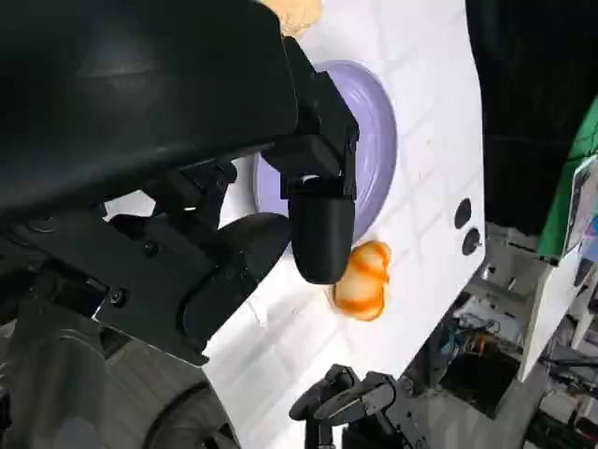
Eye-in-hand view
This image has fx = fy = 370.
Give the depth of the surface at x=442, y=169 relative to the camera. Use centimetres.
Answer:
56.4 centimetres
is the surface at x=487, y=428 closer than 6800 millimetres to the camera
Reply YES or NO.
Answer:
YES
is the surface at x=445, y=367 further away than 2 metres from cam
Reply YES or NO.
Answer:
NO
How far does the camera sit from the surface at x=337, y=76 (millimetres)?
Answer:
349 millimetres
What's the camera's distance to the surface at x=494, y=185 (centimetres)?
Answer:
93.3 centimetres
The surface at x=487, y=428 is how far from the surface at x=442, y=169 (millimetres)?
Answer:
3100 millimetres
